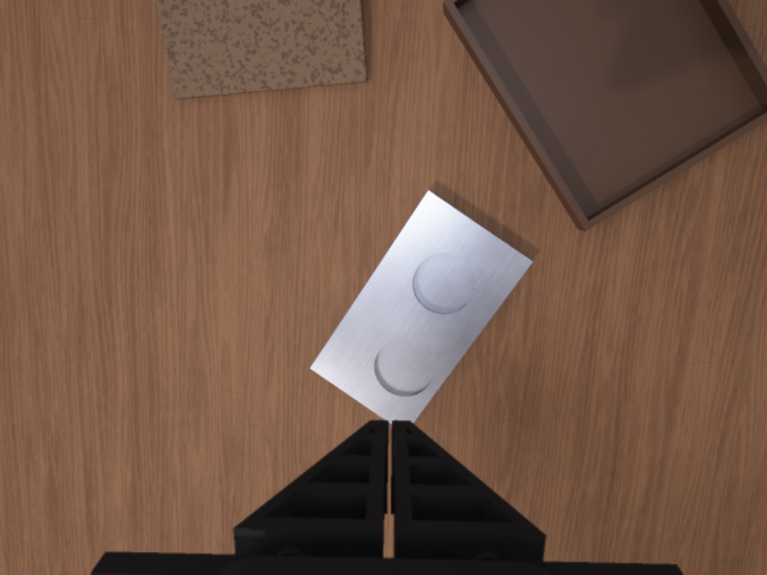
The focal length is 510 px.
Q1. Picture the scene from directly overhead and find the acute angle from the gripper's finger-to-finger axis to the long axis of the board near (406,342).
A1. 57 degrees.

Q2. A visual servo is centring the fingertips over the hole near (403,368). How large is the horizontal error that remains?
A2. 40 mm.

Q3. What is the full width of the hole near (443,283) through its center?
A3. 39 mm.

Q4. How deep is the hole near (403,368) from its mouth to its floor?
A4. 4 mm.

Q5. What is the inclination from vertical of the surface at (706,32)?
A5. 90 degrees.

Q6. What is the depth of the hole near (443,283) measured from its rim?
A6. 5 mm.

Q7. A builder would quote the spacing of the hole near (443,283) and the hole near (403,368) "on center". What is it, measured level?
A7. 62 mm.

